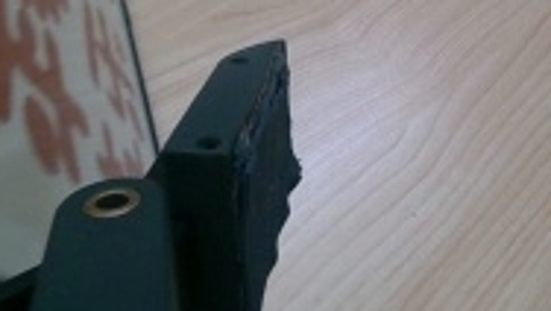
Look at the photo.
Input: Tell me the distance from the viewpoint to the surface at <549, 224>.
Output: 270 millimetres
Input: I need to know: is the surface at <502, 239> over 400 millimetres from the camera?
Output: no
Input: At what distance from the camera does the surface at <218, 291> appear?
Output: 83 millimetres
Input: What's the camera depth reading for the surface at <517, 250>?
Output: 262 millimetres
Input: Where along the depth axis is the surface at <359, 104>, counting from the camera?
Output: 284 millimetres
